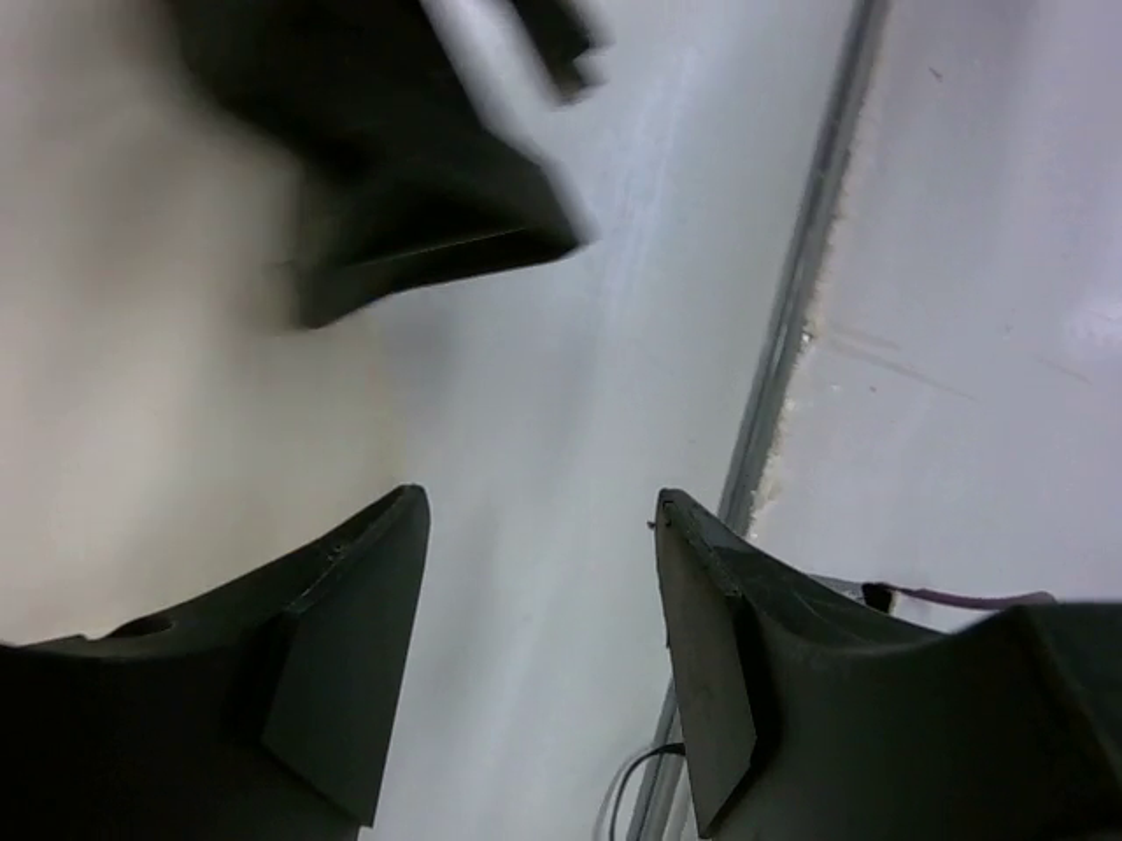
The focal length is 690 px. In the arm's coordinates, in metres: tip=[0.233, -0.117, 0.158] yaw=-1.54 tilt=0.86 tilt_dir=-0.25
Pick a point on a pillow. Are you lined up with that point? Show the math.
Pillow: at (142, 388)
Where the gripper would land if lowered vertically: (441, 444)
Offset right in the picture ≈ -0.113 m
Offset up in the picture ≈ 0.026 m
Picture right, in the arm's axes = (cos(yaw), sin(yaw)) = (cos(-1.54), sin(-1.54)) = (0.031, -1.000)
Picture up, in the arm's axes = (-sin(yaw), cos(yaw)) = (1.000, 0.031)
Move = offset right * picture right + offset up * picture up = -0.113 * (0.031, -1.000) + 0.026 * (1.000, 0.031) = (0.022, 0.114) m
New position = tip + move = (0.233, -0.117) + (0.022, 0.114) = (0.255, -0.003) m
Distance to move = sqrt(0.022^2 + 0.114^2) = 0.116 m
Lined up (within 0.02 m)? 0.116 >= 0.02, so no
